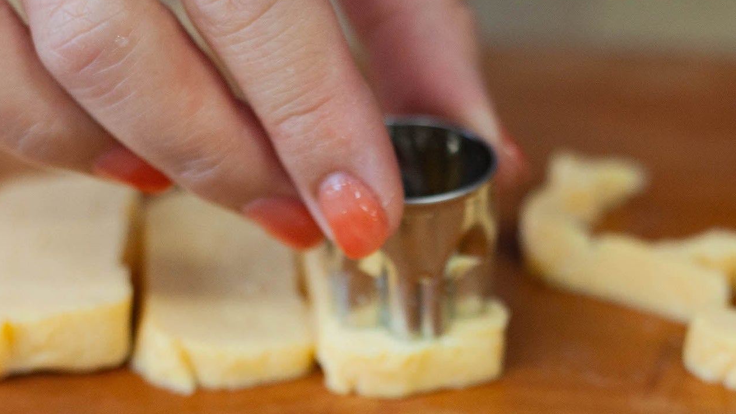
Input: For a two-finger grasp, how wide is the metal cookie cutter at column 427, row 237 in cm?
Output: 2.3 cm.
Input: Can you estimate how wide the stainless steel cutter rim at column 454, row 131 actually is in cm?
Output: 1.4 cm.
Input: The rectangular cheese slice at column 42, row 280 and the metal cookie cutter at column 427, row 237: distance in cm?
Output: 5.7 cm.
